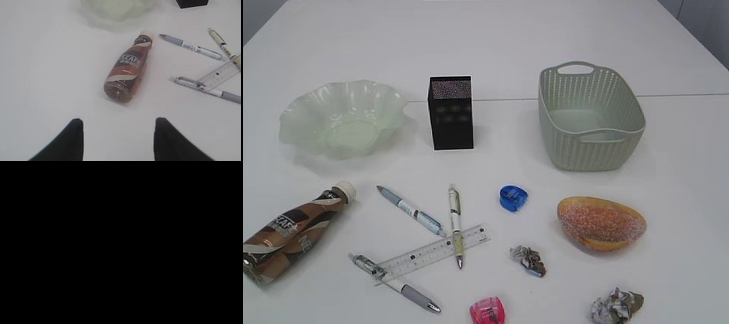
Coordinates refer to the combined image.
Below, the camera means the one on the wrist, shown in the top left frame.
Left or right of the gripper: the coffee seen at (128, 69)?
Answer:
Right.
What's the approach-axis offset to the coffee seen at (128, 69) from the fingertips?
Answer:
26.1 centimeters.
